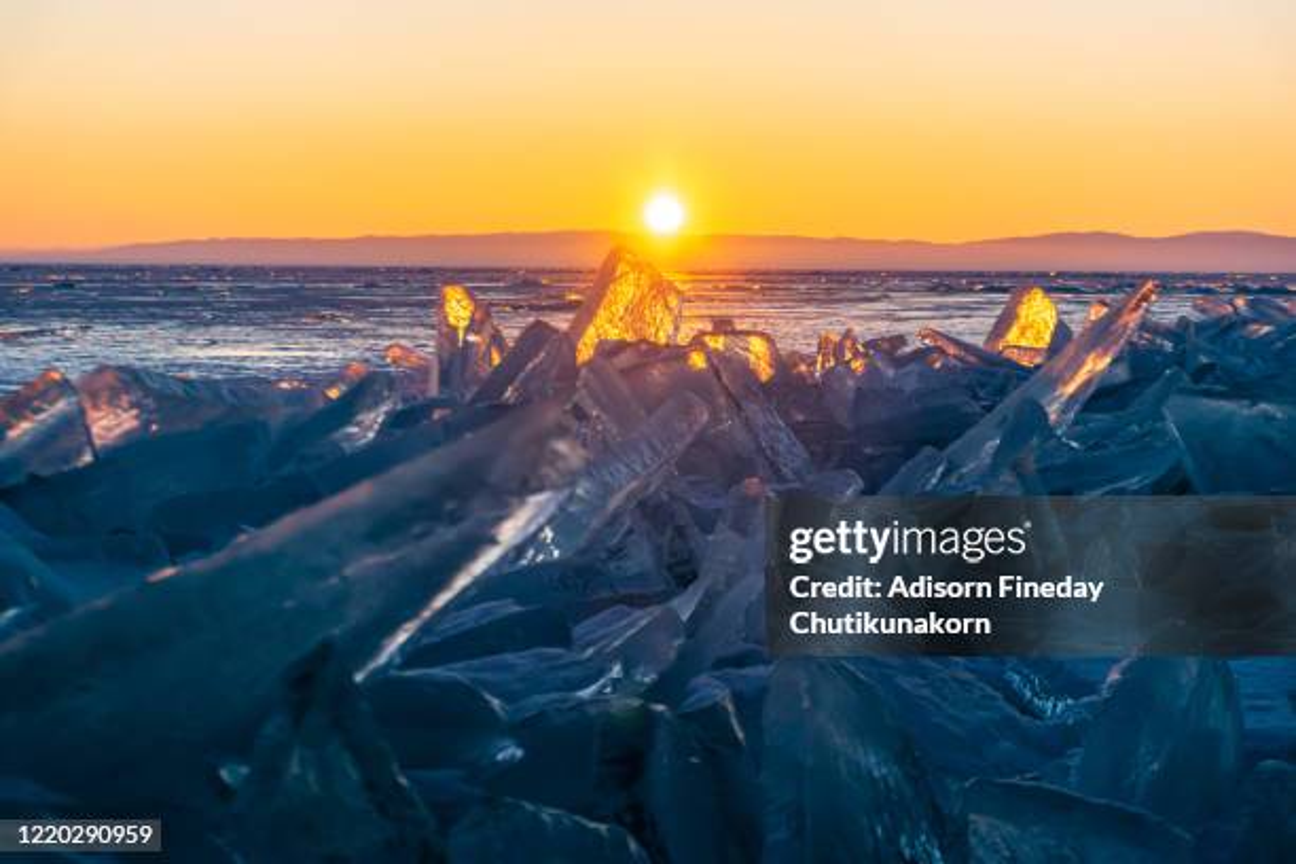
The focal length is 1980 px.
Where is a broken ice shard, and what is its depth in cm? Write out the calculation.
Position in the image: (1030, 407)
Edges: (894, 494), (1155, 297)
Apparent size = √((1155 − 894)² + (494 − 297)²) = 327 px
Actual size ≈ 69.9 cm
Depth = focal length × actual size / apparent size = 1980 × 69.9 / 327 = 423.2 cm
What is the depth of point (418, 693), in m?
3.189
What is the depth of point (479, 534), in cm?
288.1
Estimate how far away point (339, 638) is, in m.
2.928
